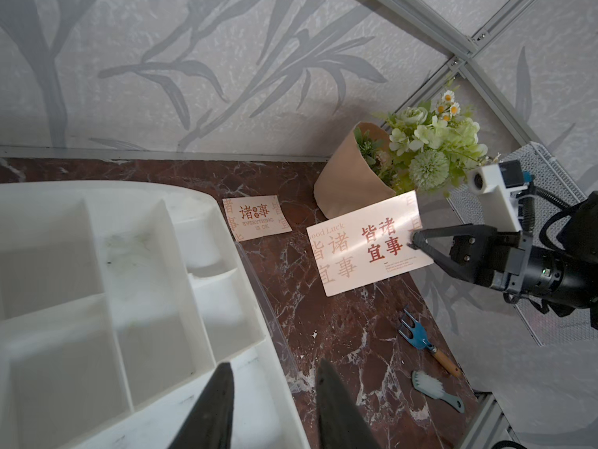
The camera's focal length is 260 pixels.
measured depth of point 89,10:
30 centimeters
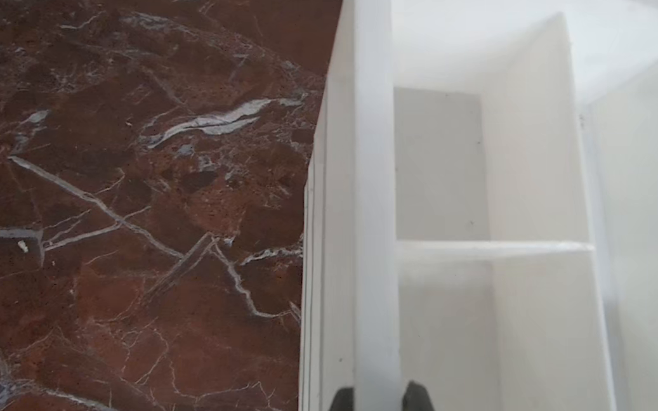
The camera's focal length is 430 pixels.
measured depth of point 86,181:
34 centimeters
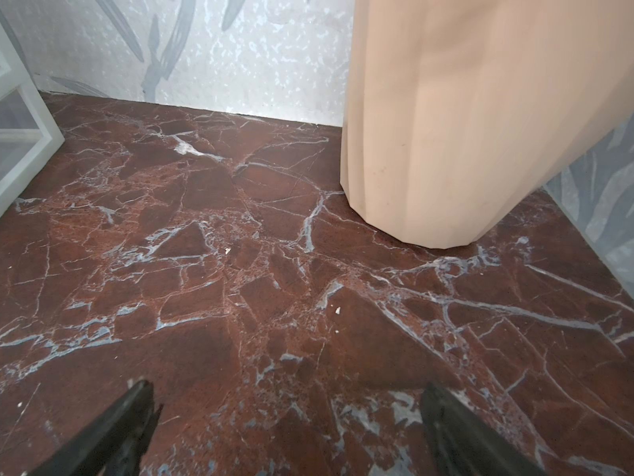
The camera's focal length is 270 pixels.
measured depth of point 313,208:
27 centimeters
